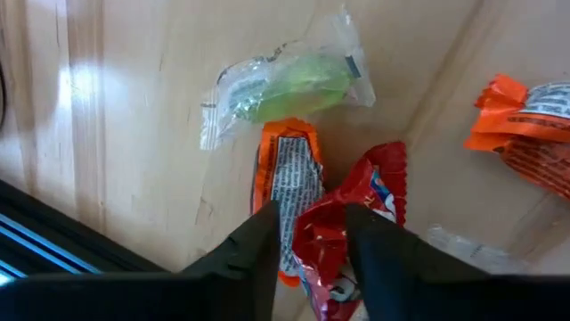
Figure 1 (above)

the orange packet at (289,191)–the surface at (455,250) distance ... 0.078 metres
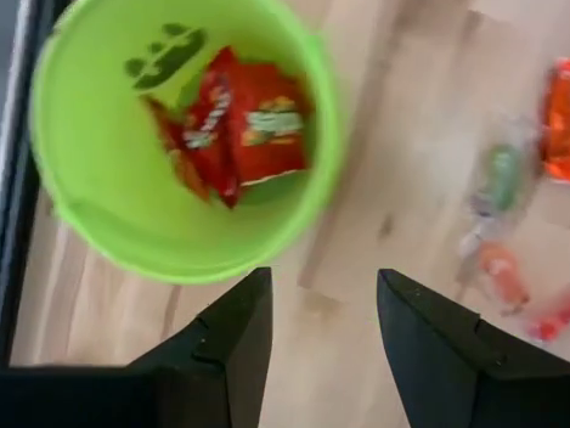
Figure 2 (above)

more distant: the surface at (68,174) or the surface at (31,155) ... the surface at (31,155)
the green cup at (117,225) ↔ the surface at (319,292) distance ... 0.160 metres
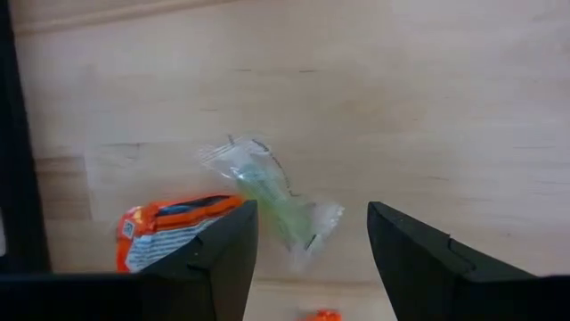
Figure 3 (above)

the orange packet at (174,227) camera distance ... 0.140 metres
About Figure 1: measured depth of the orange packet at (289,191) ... 0.109 metres
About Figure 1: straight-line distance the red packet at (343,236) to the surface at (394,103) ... 0.053 metres
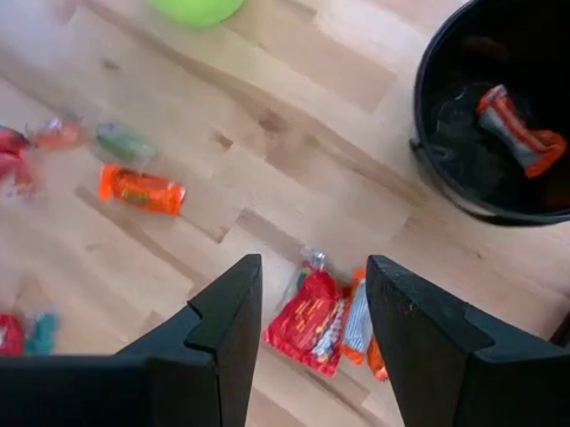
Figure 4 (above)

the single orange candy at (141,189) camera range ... 0.356 metres
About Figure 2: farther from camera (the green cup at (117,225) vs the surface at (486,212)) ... the surface at (486,212)
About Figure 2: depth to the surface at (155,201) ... 0.252 metres
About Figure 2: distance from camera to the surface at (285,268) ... 0.309 metres
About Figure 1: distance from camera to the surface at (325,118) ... 0.119 metres
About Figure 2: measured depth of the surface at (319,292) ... 0.308 metres
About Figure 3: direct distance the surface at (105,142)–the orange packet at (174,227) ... 0.066 metres
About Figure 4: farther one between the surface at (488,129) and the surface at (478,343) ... the surface at (488,129)
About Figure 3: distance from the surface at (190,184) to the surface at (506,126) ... 0.155 metres
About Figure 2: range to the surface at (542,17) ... 0.248 metres
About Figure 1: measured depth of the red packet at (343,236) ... 0.101 metres
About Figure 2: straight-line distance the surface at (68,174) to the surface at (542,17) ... 0.300 metres
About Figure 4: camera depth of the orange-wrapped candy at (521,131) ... 0.303 metres
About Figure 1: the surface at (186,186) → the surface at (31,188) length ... 0.136 metres
